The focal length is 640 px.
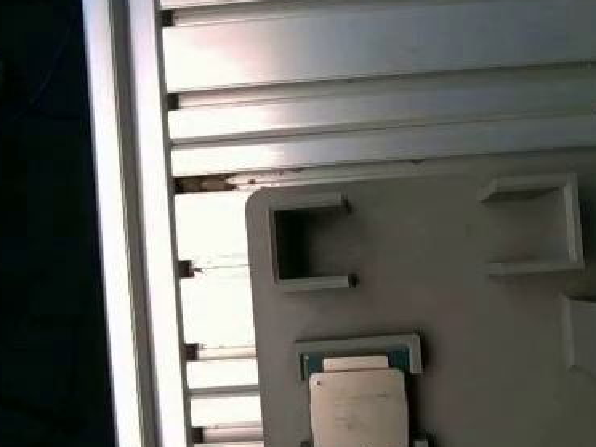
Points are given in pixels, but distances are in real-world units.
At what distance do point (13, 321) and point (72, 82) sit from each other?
449mm

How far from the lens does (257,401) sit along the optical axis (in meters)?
0.299

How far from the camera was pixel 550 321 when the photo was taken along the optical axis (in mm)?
278

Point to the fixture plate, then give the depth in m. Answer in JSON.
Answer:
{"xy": [489, 361], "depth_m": 0.280}

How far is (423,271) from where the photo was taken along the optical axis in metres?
0.287

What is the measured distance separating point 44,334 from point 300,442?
1.020m

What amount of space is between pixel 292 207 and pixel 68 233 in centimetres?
102.3

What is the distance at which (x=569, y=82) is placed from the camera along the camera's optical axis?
28.9 cm

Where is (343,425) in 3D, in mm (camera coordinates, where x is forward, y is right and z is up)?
(272, 20, -89)

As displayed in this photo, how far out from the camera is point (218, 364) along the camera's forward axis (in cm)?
30.3

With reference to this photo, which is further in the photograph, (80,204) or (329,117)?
(80,204)

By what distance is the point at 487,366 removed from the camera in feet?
0.920

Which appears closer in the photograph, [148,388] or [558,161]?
[558,161]

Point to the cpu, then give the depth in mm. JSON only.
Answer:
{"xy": [358, 412], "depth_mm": 271}

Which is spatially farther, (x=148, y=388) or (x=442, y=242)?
(x=148, y=388)

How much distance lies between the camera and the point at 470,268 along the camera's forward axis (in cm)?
28.4

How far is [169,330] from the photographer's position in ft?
1.007

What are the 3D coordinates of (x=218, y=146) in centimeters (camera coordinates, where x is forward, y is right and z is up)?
(31.0, -3.7, 3.6)
